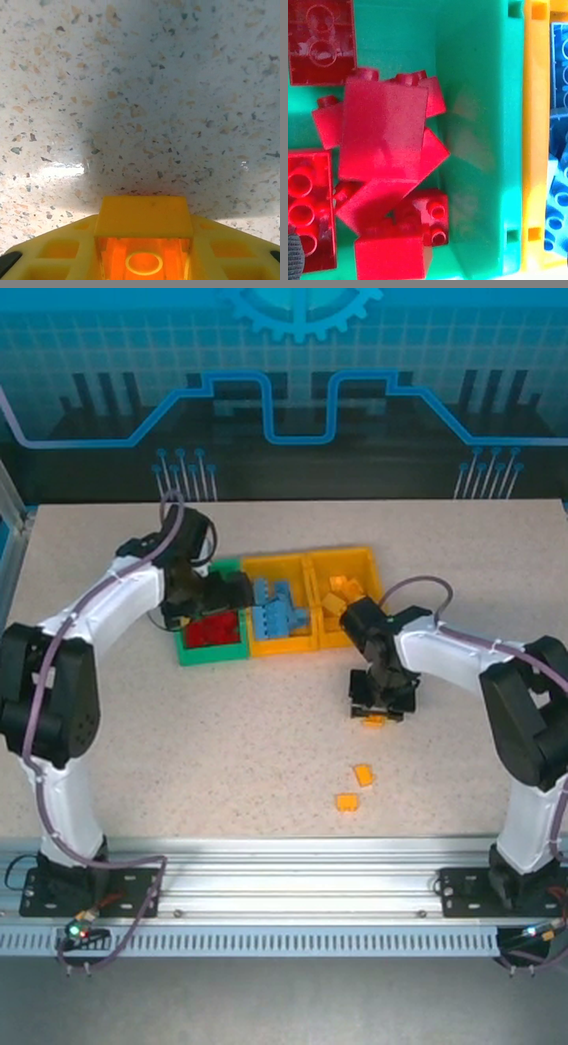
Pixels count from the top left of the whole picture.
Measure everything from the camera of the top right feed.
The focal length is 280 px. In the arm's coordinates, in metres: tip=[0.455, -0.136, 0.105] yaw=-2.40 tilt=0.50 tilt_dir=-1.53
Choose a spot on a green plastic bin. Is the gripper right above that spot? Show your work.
Green plastic bin: pixel (482, 62)
Where the gripper would land: (400, 203)
Gap right in the picture ≈ 0.030 m
Gap up in the picture ≈ 0.068 m
Picture right, in the arm's axes = (cos(yaw), sin(yaw)) = (cos(-2.40), sin(-2.40)) = (-0.737, -0.675)
Picture up, in the arm's axes = (-sin(yaw), cos(yaw)) = (0.675, -0.737)
Move = gap right × picture right + gap up × picture up = 0.030 × (-0.737, -0.675) + 0.068 × (0.675, -0.737) = (0.024, -0.070) m
Target = tip + move = (0.455, -0.136) + (0.024, -0.070) = (0.479, -0.206) m
Length of the move = √(0.024² + (-0.070)²) = 0.074 m
Lined up (within 0.02 m)? 0.074 ≥ 0.02, so no
